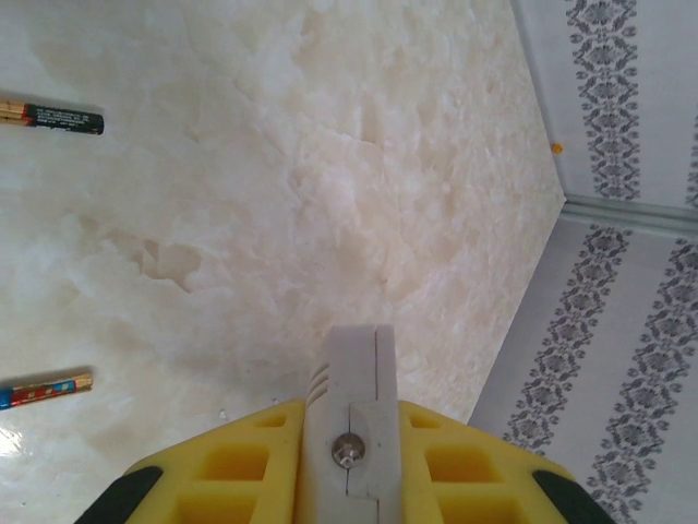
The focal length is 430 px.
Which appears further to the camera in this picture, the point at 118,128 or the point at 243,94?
the point at 243,94

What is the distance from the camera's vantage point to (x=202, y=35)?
0.795 ft

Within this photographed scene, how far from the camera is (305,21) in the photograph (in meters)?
0.289

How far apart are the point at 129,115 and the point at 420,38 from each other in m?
0.267

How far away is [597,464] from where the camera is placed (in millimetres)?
641

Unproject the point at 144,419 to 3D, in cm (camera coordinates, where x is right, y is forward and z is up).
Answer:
(-12.8, 27.6, -10.0)

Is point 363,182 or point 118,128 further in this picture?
point 363,182

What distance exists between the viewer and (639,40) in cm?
49.1

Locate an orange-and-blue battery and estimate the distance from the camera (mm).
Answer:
(44,386), 221 mm

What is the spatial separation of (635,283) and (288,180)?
684 mm

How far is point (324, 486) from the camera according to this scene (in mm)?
63

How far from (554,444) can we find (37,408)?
0.710 meters

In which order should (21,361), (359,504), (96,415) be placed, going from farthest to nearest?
1. (96,415)
2. (21,361)
3. (359,504)

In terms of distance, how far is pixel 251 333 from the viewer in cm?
32.2

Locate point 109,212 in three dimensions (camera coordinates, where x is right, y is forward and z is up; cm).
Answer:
(-12.6, 23.0, 2.9)

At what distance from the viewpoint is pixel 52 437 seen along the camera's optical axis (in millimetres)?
237

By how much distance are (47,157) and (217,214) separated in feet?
0.320

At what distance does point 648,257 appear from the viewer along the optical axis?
72.9 cm
